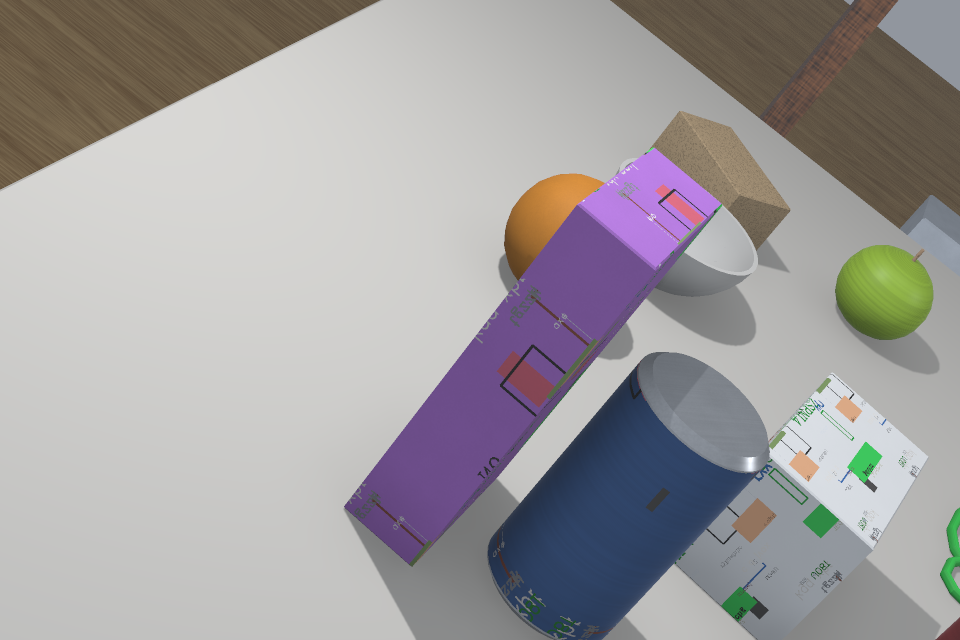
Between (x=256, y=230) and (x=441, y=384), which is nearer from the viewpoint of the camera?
(x=441, y=384)

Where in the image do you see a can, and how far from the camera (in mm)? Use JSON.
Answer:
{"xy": [627, 497], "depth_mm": 692}

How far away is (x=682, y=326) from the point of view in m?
1.033

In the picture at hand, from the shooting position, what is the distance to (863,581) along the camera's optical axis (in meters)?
0.928

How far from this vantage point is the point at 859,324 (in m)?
1.162

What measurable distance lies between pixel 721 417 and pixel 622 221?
0.101 metres

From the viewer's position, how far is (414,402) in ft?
2.658

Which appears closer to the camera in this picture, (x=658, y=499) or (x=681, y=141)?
(x=658, y=499)

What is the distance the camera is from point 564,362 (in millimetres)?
661

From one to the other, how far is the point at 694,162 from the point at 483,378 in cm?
51.0

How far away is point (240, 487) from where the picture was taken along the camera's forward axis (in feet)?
2.277

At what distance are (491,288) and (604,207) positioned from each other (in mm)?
289

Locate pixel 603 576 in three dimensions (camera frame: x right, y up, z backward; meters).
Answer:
(0.051, -0.106, -0.711)

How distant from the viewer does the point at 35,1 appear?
2521 mm

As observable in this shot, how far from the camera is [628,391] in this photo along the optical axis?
0.695 metres

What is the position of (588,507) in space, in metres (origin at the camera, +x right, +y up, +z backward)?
(0.044, -0.077, -0.702)

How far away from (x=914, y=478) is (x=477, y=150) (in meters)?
0.341

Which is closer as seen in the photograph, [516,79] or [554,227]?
[554,227]
